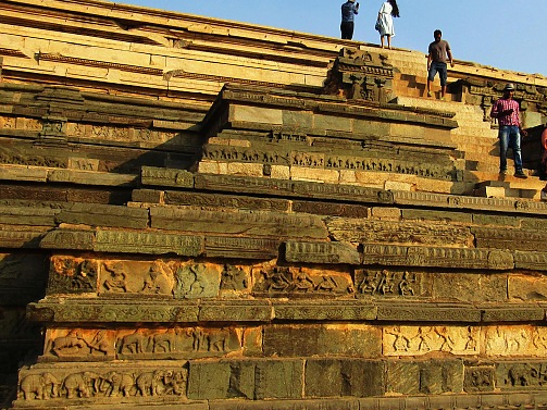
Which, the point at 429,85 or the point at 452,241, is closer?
the point at 452,241

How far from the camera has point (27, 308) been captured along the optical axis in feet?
15.4

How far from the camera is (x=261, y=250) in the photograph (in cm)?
525

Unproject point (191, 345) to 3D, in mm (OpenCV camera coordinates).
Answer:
(-654, 1138, 4995)

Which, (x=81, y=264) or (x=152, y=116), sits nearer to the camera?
(x=81, y=264)

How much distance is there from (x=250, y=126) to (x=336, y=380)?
4.35m

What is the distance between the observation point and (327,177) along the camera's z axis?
325 inches

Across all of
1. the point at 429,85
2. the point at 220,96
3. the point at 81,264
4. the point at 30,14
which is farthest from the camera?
the point at 30,14

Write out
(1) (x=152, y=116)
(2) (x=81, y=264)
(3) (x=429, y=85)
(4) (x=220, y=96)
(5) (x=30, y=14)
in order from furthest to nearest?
(5) (x=30, y=14) → (3) (x=429, y=85) → (1) (x=152, y=116) → (4) (x=220, y=96) → (2) (x=81, y=264)

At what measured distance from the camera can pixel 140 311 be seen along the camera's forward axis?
15.9 ft

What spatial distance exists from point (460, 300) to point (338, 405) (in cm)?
162

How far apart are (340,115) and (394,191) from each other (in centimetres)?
240

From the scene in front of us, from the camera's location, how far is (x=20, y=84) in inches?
478

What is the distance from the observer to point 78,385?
4.65m

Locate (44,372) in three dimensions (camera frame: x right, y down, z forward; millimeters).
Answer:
(-1676, 1229, 4631)

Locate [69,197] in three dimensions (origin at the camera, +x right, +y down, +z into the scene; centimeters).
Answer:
(-249, -10, 762)

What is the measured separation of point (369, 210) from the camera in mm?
6877

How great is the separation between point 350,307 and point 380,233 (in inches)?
37.2

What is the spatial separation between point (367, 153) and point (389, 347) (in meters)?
3.84

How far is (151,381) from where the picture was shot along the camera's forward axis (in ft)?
15.6

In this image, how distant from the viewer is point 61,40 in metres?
14.9

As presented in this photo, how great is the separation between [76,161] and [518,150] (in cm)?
709

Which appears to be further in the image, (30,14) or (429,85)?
(30,14)
